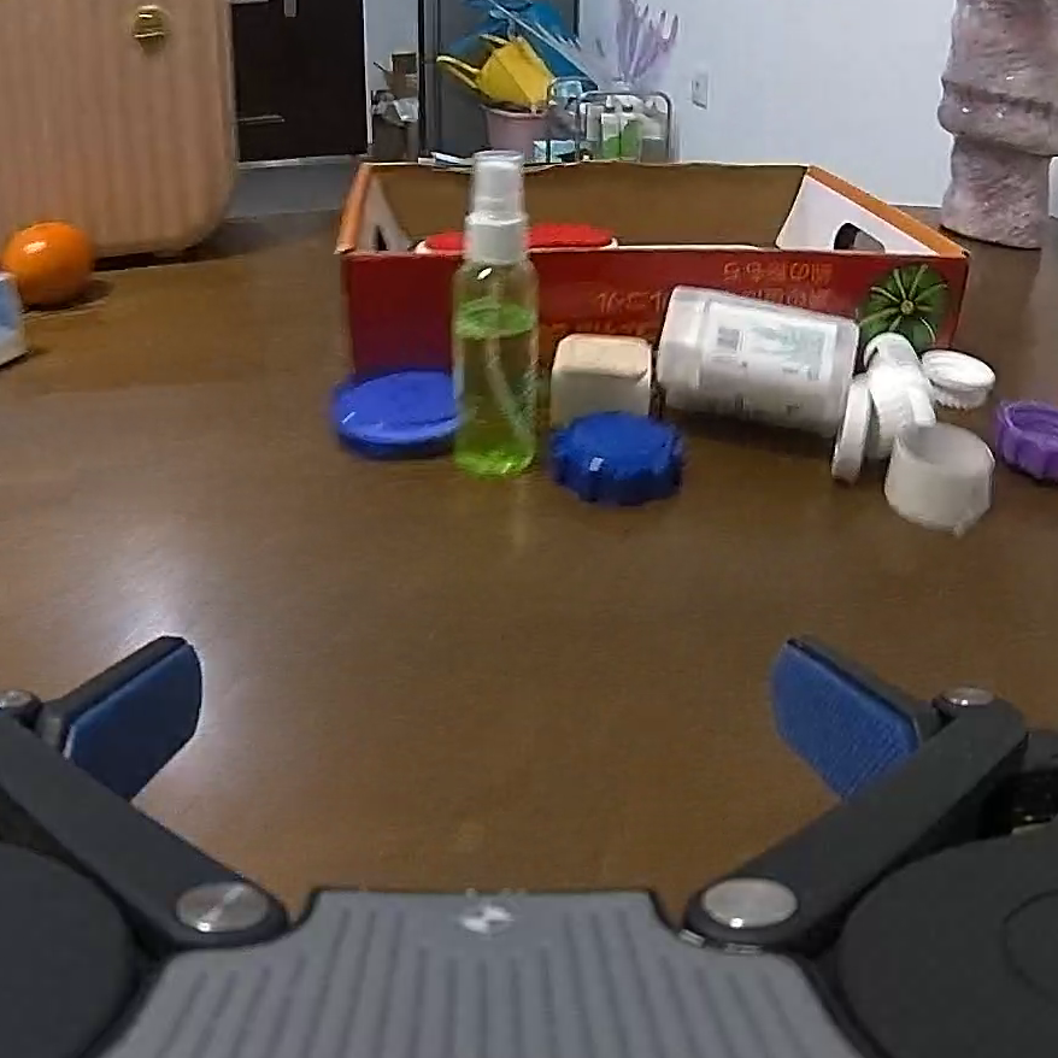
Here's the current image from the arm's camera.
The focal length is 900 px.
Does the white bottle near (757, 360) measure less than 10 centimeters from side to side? yep
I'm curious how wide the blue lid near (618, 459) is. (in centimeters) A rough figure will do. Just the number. 5
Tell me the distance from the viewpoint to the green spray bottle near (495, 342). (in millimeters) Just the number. 343
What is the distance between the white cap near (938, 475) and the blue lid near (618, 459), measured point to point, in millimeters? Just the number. 128
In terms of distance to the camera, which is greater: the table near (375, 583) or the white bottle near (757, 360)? white bottle
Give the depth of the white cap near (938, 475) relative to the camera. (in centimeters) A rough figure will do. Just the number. 32
